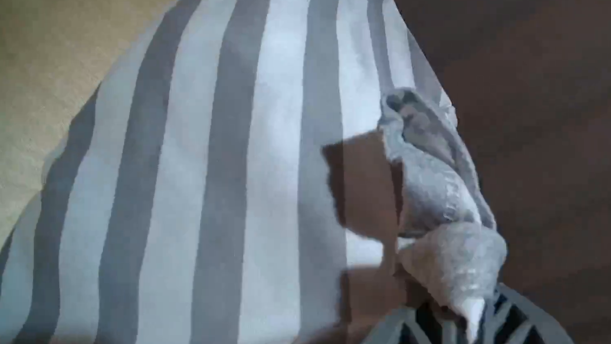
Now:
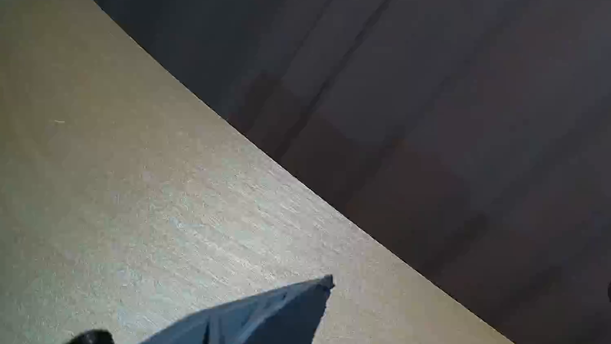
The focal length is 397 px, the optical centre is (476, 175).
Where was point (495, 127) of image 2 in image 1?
out of view
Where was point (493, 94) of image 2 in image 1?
out of view
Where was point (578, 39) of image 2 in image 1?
out of view
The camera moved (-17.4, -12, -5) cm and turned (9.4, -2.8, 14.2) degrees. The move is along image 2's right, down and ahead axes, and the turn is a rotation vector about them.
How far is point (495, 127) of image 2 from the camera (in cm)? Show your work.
Same point in image 1: out of view, so can't triangulate
Depth ≈ 79.4 cm
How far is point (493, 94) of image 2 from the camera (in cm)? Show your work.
Same point in image 1: out of view, so can't triangulate
Depth ≈ 76.5 cm
